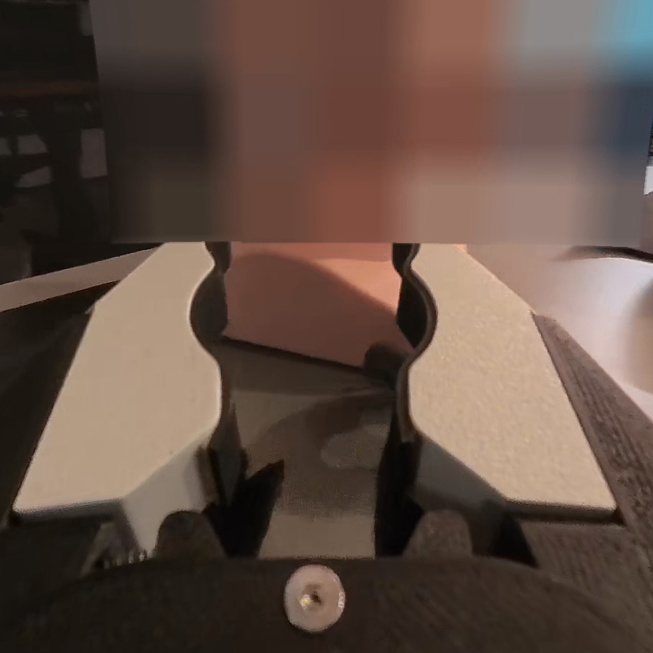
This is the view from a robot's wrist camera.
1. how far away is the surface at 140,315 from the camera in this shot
9.2 centimetres
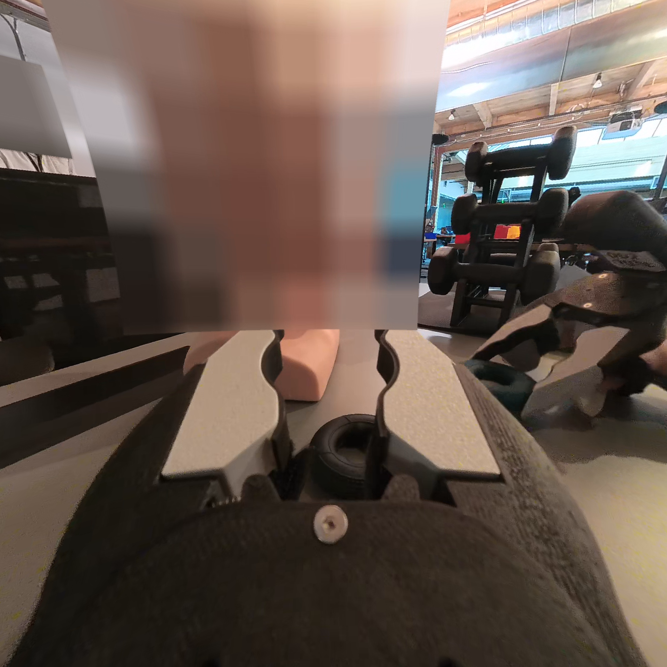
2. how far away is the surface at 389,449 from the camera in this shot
7.2 centimetres
